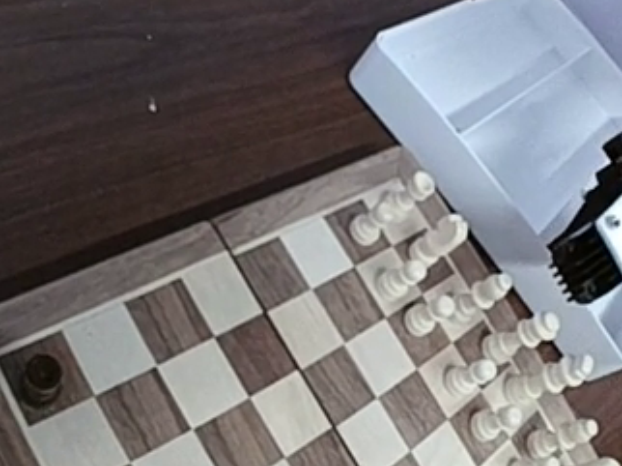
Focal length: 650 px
| nearer the camera, the spot at x=412, y=89 or the board at x=194, y=370 | board at x=194, y=370 |
| Euclidean distance the spot at x=306, y=331 to the board at x=194, y=370 (centimetres) | 6 |
| the spot at x=402, y=362 depth from viewpoint (centimetres) | 32 |
| the spot at x=306, y=331 observed depth (centimetres) | 30 |
| the spot at x=105, y=451 distance from lens (centimetres) | 24 |
